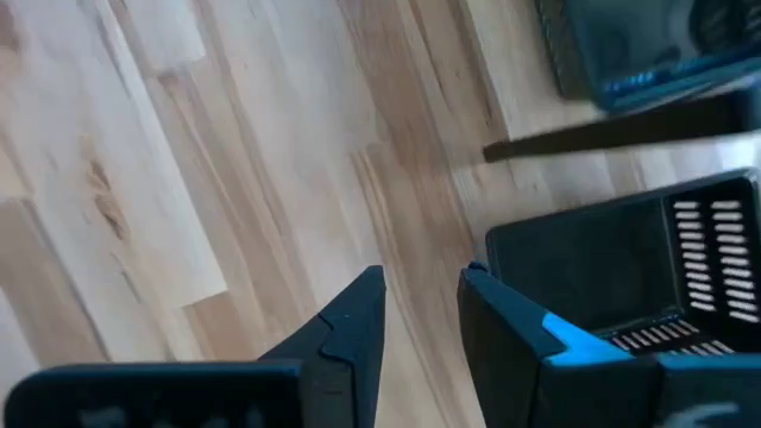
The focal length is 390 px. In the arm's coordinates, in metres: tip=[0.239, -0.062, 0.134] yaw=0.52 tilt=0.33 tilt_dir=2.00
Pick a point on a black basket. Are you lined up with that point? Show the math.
Black basket: pixel (637, 263)
Going straight down, the gripper lands at: (396, 236)
Error right in the picture ≈ 0.169 m
Error up in the picture ≈ -0.019 m
Picture right, in the arm's axes = (cos(yaw), sin(yaw)) = (cos(0.52), sin(0.52)) = (0.868, 0.497)
Picture up, in the arm's axes = (-sin(yaw), cos(yaw)) = (-0.497, 0.868)
Move = error right × picture right + error up × picture up = 0.169 × (0.868, 0.497) + (-0.019) × (-0.497, 0.868) = (0.156, 0.068) m
New position = tip + move = (0.239, -0.062) + (0.156, 0.068) = (0.395, 0.006) m
Distance to move = √(0.156² + 0.068²) = 0.170 m
Lined up (within 0.02 m)? 0.170 ≥ 0.02, so no
